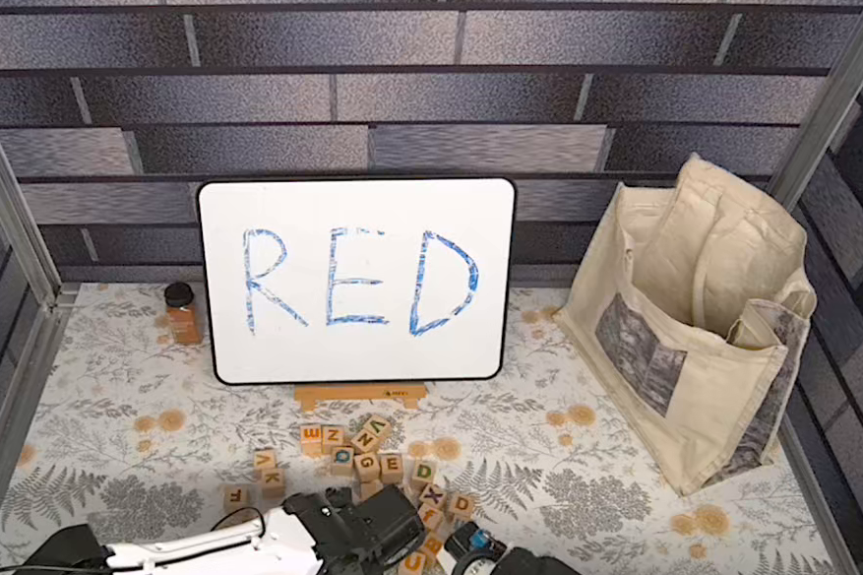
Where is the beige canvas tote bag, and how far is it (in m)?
(686, 303), 1.054 m
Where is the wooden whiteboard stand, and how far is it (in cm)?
(308, 394), 105.8 cm
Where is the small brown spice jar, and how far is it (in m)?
(183, 315), 1.101 m
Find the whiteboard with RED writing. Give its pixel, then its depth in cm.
(308, 281), 97.9 cm
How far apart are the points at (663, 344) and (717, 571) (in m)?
0.308
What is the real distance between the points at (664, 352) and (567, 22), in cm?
44.8
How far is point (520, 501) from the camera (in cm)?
98.0
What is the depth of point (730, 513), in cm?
96.2
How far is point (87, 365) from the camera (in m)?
1.131
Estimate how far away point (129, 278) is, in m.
1.268
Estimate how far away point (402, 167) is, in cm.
109.6
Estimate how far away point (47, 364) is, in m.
1.145
